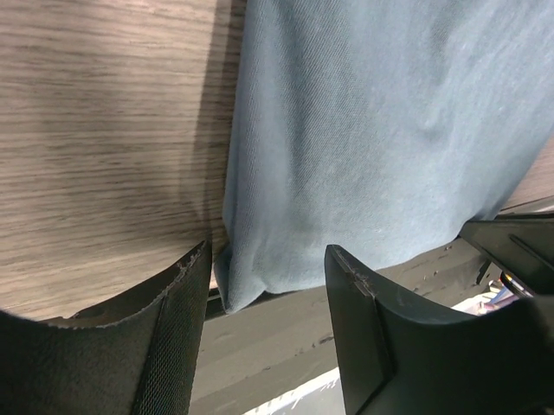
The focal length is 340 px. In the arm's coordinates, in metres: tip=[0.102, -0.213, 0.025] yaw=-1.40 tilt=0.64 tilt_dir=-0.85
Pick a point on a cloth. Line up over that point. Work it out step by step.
Cloth: pixel (393, 118)
Spot straight below the gripper: (265, 246)
Offset right in the image ≈ 0.069 m
Offset up in the image ≈ 0.047 m
Image right, in the arm's axes = (cos(yaw), sin(yaw)) = (cos(-1.40), sin(-1.40)) = (0.170, -0.985)
Image up, in the arm's axes = (-sin(yaw), cos(yaw)) = (0.985, 0.170)
Move = offset right × image right + offset up × image up = 0.069 × (0.170, -0.985) + 0.047 × (0.985, 0.170) = (0.058, -0.060) m
Goal = tip + move = (0.102, -0.213) + (0.058, -0.060) = (0.160, -0.273) m
Distance to move = √(0.058² + (-0.060)²) = 0.083 m
Lined up before moving (within 0.02 m)? 0.083 ≥ 0.02, so no
